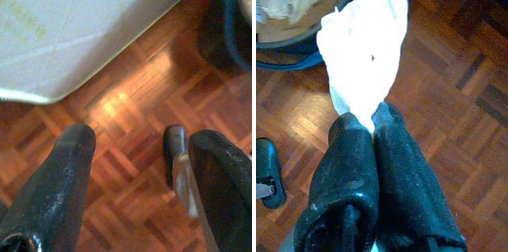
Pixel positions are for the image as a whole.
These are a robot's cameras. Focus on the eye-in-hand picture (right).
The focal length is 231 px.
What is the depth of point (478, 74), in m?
0.619
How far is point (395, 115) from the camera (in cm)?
8.5
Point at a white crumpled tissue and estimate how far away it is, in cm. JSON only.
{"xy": [362, 52], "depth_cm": 9.5}
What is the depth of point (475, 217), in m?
0.660
